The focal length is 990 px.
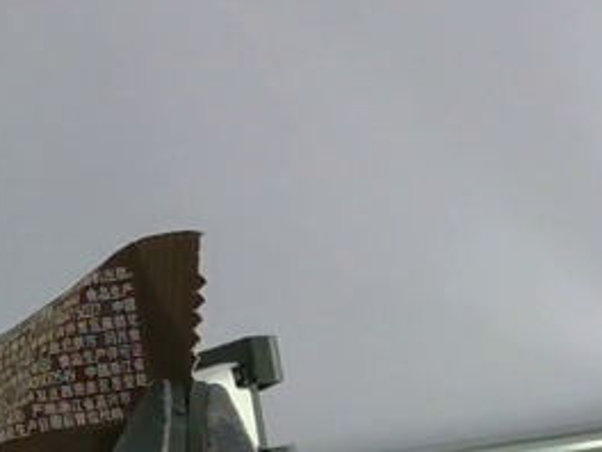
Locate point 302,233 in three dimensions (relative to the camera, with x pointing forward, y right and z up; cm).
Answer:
(94.1, -0.2, -0.8)

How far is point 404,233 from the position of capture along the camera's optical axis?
37.75 inches

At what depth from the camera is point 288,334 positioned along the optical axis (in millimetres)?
979

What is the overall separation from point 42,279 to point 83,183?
0.338 ft

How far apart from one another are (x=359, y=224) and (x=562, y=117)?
0.209 metres

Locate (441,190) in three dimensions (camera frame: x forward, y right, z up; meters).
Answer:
(0.949, 0.128, 0.033)

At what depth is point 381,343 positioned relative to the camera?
997 millimetres

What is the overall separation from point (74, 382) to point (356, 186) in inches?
31.21

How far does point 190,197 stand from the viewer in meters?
0.910

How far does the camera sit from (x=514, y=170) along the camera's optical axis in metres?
0.954

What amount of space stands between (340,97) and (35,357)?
76.3 cm

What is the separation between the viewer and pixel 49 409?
14.9 centimetres

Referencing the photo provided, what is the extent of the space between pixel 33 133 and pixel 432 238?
38.9 centimetres

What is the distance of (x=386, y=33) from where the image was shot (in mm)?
889

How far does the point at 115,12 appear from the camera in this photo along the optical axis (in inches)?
33.14

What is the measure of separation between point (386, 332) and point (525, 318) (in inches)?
5.53

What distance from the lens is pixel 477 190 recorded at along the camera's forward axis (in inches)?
37.62

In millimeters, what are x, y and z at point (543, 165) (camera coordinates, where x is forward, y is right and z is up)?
(957, 223, 56)
